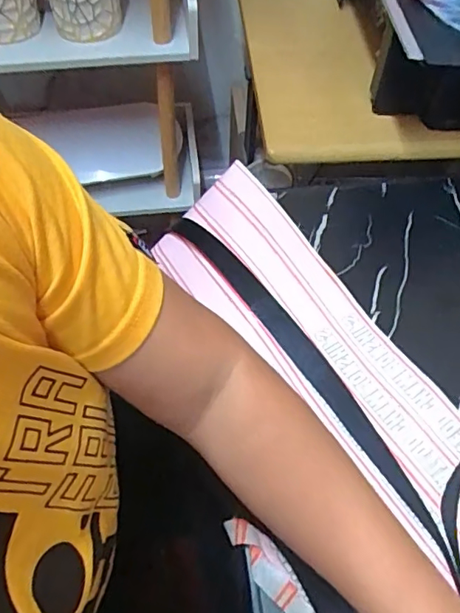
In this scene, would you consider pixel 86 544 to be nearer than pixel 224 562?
Yes

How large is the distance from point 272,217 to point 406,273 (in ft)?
0.519

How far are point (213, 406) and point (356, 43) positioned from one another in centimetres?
65.4

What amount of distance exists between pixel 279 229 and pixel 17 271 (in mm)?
374

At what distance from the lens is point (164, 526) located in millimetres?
515

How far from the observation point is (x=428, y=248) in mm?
598

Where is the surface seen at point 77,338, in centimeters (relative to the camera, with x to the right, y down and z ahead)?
(-8.2, 1.7, 28.6)

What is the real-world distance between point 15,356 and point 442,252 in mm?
486

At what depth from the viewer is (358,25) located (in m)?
0.818

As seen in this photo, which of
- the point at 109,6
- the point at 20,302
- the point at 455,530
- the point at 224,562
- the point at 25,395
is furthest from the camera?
the point at 109,6

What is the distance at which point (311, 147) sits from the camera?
62.5 centimetres

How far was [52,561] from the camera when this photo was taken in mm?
311

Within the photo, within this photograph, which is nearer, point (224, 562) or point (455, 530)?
point (455, 530)

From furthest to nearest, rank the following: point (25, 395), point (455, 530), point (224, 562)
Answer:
point (224, 562) > point (455, 530) > point (25, 395)

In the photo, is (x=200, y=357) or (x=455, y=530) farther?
(x=455, y=530)

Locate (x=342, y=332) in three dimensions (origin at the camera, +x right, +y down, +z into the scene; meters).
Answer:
(0.108, 0.024, 0.520)

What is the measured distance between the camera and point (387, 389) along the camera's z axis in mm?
492

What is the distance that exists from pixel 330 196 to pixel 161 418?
376 millimetres

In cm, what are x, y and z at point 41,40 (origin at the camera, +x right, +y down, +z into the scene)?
(-29.4, -41.5, 79.9)

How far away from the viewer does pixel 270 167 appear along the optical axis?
33.65 inches

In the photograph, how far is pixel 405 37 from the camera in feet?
1.770

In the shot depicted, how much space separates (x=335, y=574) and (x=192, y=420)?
12.8 cm

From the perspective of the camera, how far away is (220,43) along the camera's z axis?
114.4 centimetres
